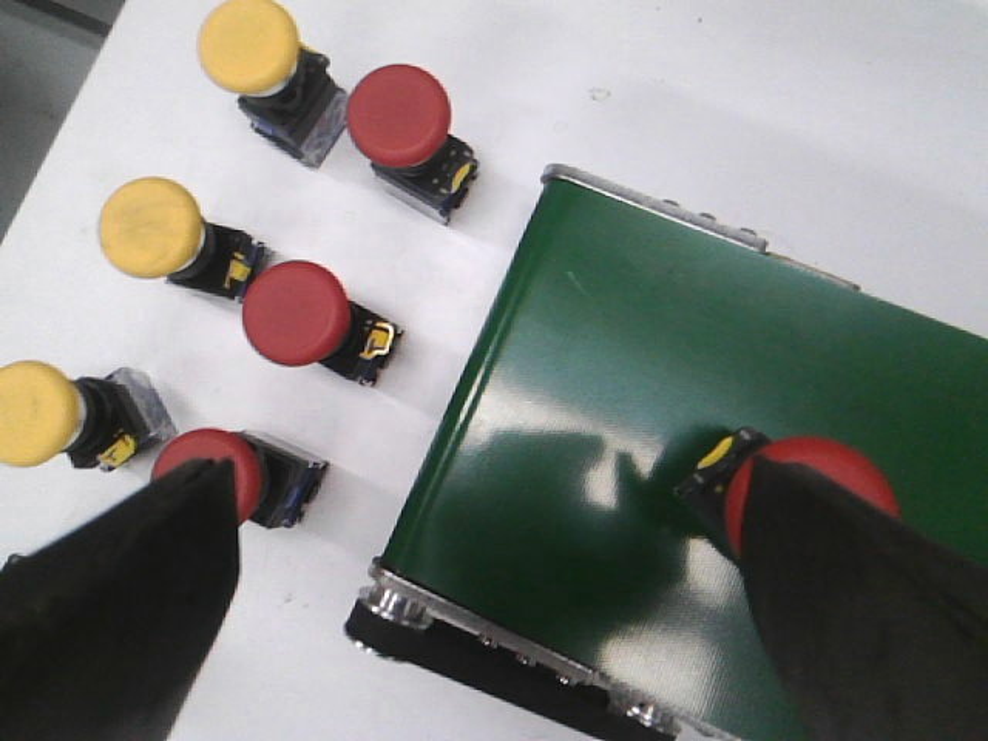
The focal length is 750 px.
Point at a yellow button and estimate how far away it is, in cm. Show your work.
Position in the image: (39, 400)
Endpoints: (40, 363), (40, 462)
Apparent size = 462 - 363 = 99 px
Actual size: about 3.5 cm
Distance from the camera = focal length * actual size / apparent size = 750 * 3.5 / 99 = 26.5 cm
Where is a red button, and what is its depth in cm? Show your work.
Position in the image: (399, 111)
Endpoints: (348, 116), (450, 116)
Apparent size = 450 - 348 = 102 px
Actual size: about 3.6 cm
Distance from the camera = focal length * actual size / apparent size = 750 * 3.6 / 102 = 26.5 cm
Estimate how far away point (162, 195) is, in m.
0.27
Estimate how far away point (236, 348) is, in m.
0.34
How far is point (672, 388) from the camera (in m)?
0.25
